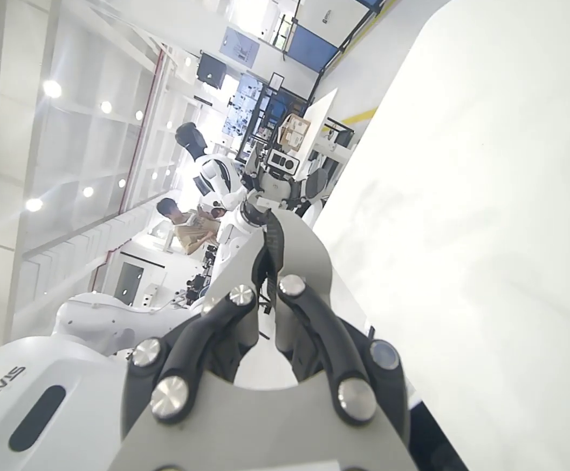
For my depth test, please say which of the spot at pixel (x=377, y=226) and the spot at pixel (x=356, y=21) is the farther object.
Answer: spot at pixel (x=356, y=21)
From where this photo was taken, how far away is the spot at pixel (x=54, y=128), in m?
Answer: 3.3
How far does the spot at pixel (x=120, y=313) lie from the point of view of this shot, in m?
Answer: 0.5
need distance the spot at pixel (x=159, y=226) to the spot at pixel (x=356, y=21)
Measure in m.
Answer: 5.5
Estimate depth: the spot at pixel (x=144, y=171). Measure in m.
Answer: 5.4
